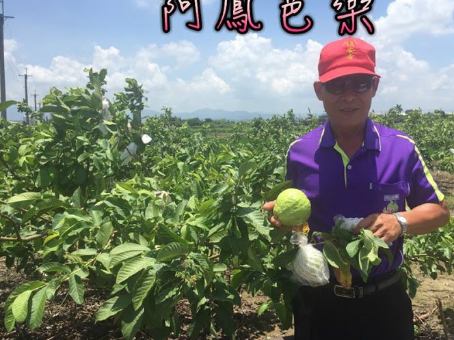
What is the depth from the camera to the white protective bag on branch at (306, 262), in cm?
131.6
